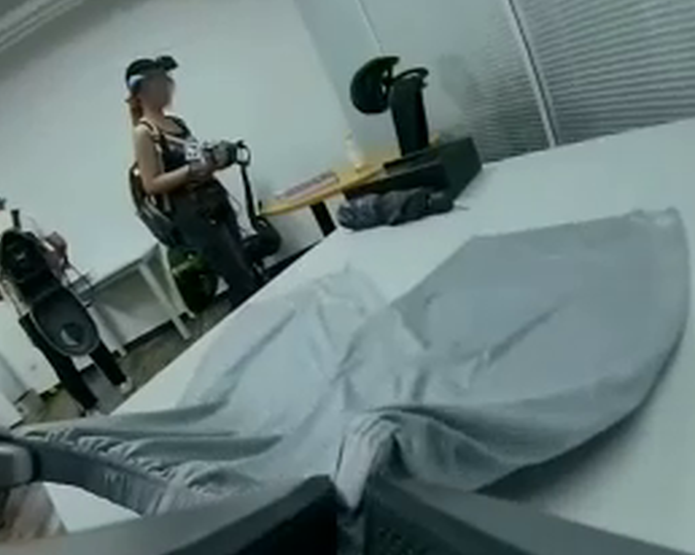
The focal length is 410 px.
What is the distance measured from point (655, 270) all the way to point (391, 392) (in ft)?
0.835

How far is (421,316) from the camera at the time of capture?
0.415 meters

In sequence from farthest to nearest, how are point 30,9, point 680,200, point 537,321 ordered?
point 30,9, point 680,200, point 537,321

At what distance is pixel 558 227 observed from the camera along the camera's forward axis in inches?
18.12

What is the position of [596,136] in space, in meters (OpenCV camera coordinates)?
(0.768, -0.436, 1.095)

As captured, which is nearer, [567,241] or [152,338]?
[567,241]

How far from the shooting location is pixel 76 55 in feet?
7.955

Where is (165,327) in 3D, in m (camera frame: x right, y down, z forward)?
(-1.463, 0.405, 3.128)

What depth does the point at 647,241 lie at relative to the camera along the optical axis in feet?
1.143

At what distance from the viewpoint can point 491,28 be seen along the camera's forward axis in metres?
1.243

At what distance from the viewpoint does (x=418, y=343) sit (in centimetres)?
37.3

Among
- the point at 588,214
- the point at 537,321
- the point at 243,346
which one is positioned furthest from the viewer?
the point at 243,346

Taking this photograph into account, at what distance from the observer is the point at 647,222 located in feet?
1.238

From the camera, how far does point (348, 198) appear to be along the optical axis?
85.1cm

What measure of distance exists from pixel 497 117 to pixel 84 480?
5.481ft

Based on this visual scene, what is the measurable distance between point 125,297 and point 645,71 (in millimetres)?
3368

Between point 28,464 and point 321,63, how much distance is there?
3.150 meters

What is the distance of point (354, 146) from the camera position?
1.689m

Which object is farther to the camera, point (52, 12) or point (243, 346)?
point (52, 12)

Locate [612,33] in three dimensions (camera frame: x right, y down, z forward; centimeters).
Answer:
(69.3, -63.8, 84.9)

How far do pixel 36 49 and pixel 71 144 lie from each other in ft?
2.542

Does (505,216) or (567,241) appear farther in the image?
(505,216)

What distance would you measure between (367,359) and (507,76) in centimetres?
134.2
